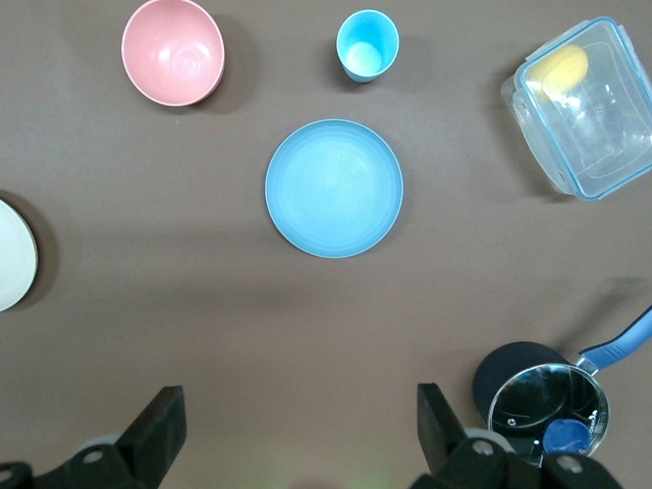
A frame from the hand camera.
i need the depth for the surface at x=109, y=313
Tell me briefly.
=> About 64.0 cm.
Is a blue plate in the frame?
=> Yes.
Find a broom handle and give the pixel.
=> No broom handle in view, so I can't say.
